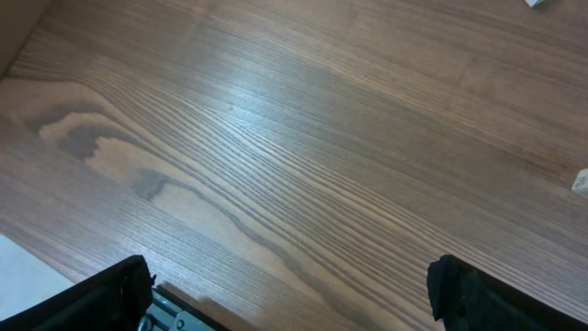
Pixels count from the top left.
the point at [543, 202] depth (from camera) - 0.350 metres
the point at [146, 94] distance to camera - 0.440 metres
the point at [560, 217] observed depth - 0.345 metres
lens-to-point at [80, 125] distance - 0.444 metres
